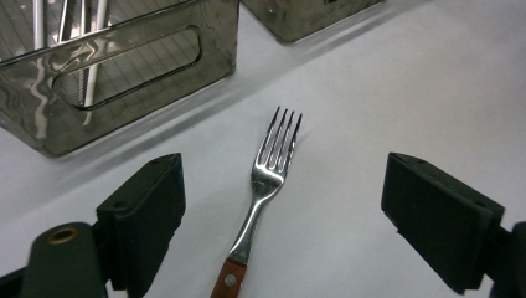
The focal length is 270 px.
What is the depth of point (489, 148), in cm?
21.4
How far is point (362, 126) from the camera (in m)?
0.212
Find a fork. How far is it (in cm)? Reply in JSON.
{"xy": [273, 160], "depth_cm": 19.0}
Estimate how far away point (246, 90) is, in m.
0.216
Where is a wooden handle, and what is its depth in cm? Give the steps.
Pixel: (228, 276)
Opposite edges: (219, 277), (240, 285)
Size in the image = √((240 - 219)² + (285 - 277)²) = 22 px
Physical size ≈ 1.2 cm
Distance = focal length × physical size / size in the image = 270 × 1.2 / 22 = 14.7 cm
